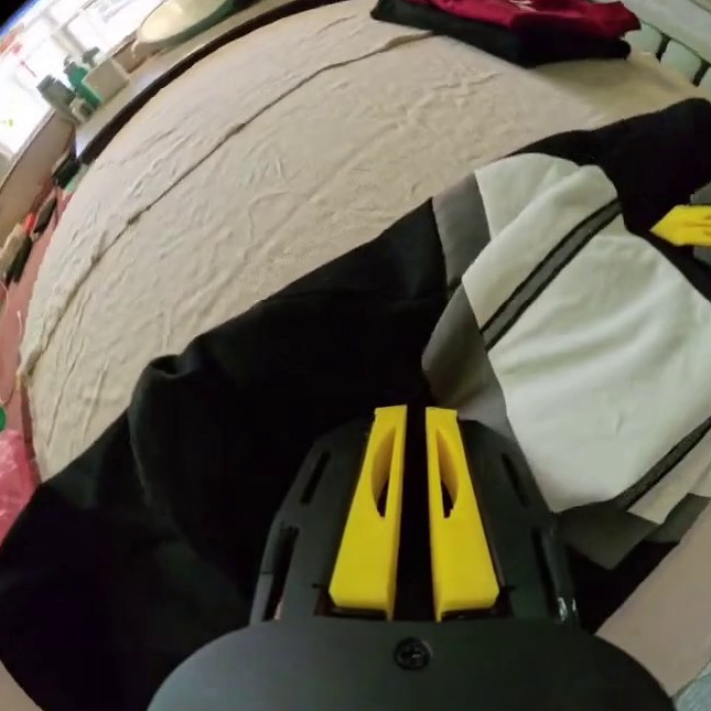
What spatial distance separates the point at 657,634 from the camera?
9.0 cm

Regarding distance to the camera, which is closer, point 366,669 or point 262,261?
point 366,669

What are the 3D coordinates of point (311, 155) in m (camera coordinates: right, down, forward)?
(-0.050, -0.195, 0.276)

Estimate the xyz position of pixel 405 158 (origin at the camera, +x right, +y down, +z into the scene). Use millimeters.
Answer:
(36, -178, 250)

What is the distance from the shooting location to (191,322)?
251 millimetres

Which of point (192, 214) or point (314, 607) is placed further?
point (192, 214)

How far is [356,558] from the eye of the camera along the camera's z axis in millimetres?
62

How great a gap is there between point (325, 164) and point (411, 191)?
0.091m

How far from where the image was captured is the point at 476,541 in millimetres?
61

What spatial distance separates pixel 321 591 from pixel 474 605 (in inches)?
1.35

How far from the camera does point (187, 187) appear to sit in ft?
1.029

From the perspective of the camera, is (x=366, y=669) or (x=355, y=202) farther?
(x=355, y=202)

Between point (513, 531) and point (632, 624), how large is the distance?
0.717ft

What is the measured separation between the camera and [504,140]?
23.7 cm

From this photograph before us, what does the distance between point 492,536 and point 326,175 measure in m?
0.295

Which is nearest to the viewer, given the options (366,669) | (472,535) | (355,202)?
(366,669)

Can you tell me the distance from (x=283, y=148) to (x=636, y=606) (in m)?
0.514

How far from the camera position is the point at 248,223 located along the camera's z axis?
0.876ft

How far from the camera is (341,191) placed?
253 millimetres

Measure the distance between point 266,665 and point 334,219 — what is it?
0.866ft

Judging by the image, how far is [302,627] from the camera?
4.3cm

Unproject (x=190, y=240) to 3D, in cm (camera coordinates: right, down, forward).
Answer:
(-16.5, -11.6, 28.2)

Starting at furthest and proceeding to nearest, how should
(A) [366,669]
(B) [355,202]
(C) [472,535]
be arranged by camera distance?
1. (B) [355,202]
2. (C) [472,535]
3. (A) [366,669]
